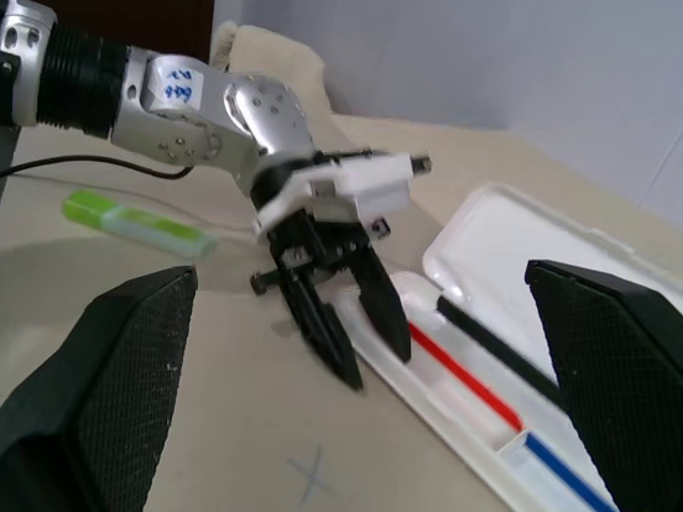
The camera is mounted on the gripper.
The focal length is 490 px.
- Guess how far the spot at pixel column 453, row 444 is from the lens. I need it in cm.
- approx. 27.2 cm
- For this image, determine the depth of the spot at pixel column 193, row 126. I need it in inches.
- approx. 11.2 in
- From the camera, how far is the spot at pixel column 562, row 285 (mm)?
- approx. 92 mm
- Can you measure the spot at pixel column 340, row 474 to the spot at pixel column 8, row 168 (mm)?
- approx. 366 mm
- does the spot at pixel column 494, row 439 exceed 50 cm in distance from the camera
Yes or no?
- no
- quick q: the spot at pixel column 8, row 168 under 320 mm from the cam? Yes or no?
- no
